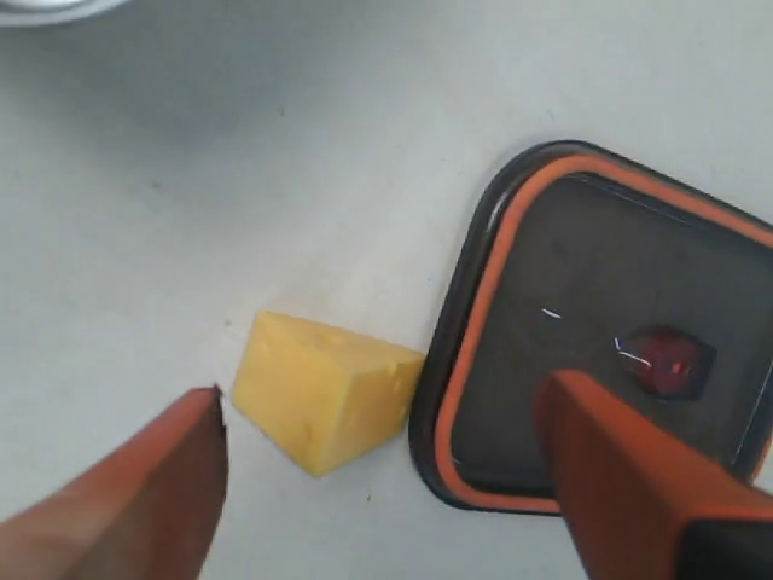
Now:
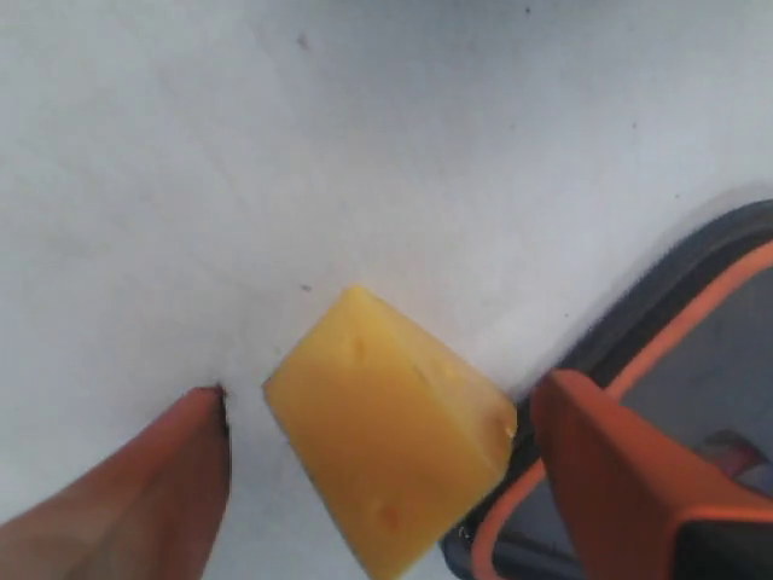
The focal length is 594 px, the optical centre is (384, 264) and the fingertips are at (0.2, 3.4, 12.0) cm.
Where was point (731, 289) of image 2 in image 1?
[517, 220]
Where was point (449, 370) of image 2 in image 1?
[335, 338]
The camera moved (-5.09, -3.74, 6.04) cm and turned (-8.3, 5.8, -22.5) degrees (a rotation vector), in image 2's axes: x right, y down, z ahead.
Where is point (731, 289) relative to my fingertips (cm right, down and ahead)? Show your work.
Match in image 1: (517, 220)
Lens distortion: small
Corrected for the turn = (517, 220) rotated by (8.3, -5.8, 22.5) degrees = (481, 179)
Disparity in x = 481 − 731 = -250 px
Pixels from centre = 481 − 384 = 97 px
Depth = (focal length × move right − pixels from centre × move ahead) / disparity = (594 × (-5.09) − 97 × 6.04) / (-250) = (-3023.46 − 585.88) / (-250) = -3609.34 / (-250) = 14.4 cm
Right of the camera = (x − centre x) × depth / focal length = (731 − 384) × 14.4 / 594 = 8.4 cm
Down from the camera = (y − centre y) × depth / focal length = (289 − 264) × 14.4 / 594 = 0.6 cm
From the fingertips = (right, down, depth) − fingertips = (8.4, 0.6, 14.4) − (0.2, 3.4, 12.0) = (8.2, -2.8, 2.4) cm
Would the fingertips close on that exact spot? no
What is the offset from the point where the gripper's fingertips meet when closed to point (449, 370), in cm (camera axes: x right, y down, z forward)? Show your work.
Match in image 1: (335, 338)
Lens distortion: small
Corrected for the turn = (335, 338) rotated by (8.3, -5.8, 22.5) degrees = (267, 218)
Disparity in x = 267 − 449 = -182 px
Pixels from centre = 267 − 384 = -117 px
Depth = (focal length × move right − pixels from centre × move ahead) / disparity = (594 × (-5.09) − (-117) × 6.04) / (-182) = (-3023.46 − (-706.68)) / (-182) = -2316.78 / (-182) = 12.7 cm
Right of the camera = (x − centre x) × depth / focal length = (449 − 384) × 12.7 / 594 = 1.4 cm
Down from the camera = (y − centre y) × depth / focal length = (370 − 264) × 12.7 / 594 = 2.3 cm
From the fingertips = (right, down, depth) − fingertips = (1.4, 2.3, 12.7) − (0.2, 3.4, 12.0) = (1.2, -1.1, 0.7) cm
Would the fingertips close on that exact spot? maybe
